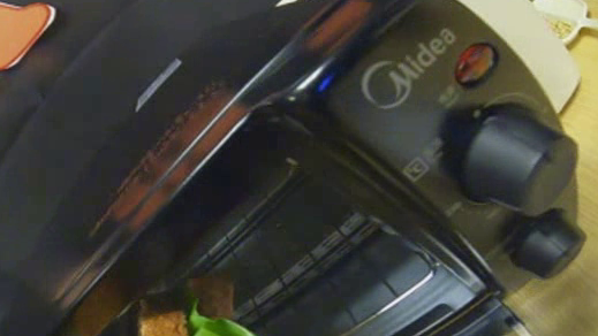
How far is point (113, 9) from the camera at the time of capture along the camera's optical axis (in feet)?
1.455

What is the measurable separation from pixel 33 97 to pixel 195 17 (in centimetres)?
27.3

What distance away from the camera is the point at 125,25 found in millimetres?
461

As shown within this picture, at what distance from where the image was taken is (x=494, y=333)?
0.166 metres

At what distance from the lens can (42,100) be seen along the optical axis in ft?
1.497

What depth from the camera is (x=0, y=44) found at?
0.387 m

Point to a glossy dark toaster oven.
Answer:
(359,146)

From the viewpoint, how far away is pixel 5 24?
0.378 metres

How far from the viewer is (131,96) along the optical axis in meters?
0.506

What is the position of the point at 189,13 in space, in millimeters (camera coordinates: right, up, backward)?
(-135, 259, -483)

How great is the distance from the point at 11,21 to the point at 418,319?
0.595 m

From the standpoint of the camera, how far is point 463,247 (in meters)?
0.142

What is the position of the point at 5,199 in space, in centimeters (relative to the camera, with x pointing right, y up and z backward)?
(-47.8, -4.3, -48.7)
